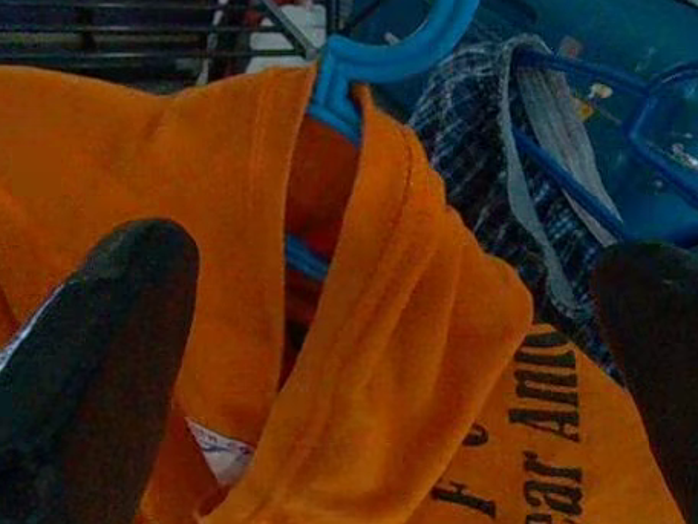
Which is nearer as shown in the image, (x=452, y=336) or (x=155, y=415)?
(x=155, y=415)

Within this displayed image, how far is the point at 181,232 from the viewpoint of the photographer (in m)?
0.100

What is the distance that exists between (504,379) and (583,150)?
18.9 cm

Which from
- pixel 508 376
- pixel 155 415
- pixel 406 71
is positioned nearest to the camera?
pixel 155 415

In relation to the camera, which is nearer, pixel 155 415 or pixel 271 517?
pixel 155 415

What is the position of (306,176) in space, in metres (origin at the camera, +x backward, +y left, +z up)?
(-0.164, 0.011, 0.022)

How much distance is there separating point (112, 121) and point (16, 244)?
44 millimetres

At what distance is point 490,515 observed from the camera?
208 mm

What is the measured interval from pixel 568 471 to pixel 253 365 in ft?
0.356

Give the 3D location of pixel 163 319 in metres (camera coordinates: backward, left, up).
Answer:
(-0.086, 0.025, -0.008)

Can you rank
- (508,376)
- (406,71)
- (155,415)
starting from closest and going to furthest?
(155,415), (406,71), (508,376)

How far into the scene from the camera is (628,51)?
548mm

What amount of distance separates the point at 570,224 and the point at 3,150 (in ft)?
0.879

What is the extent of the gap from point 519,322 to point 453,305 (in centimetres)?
2.0

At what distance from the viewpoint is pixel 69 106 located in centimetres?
17.4

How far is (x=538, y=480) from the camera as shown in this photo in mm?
206

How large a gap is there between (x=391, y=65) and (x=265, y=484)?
0.380 feet

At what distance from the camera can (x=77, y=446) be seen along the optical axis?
0.212 ft

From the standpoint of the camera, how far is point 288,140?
0.153m

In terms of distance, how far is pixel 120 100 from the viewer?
17.4cm

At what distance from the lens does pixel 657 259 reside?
8.6 cm

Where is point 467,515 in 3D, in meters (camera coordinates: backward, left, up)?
(-0.209, -0.039, -0.083)
